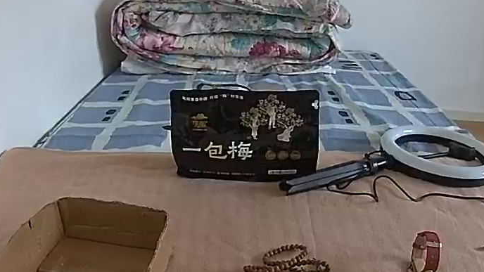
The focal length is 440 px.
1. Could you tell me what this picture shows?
A black package with Chinese writing stands among a cardboard box, a ring light, and some beads, with a folded floral quilt on a bed behind.
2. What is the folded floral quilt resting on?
The bed
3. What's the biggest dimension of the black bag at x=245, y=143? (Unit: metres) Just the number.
0.240
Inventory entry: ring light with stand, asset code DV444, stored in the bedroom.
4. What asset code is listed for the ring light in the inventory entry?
DV444
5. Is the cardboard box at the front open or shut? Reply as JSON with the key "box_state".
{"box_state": "open"}
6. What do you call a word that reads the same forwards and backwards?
A palindrome
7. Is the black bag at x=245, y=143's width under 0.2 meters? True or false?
True
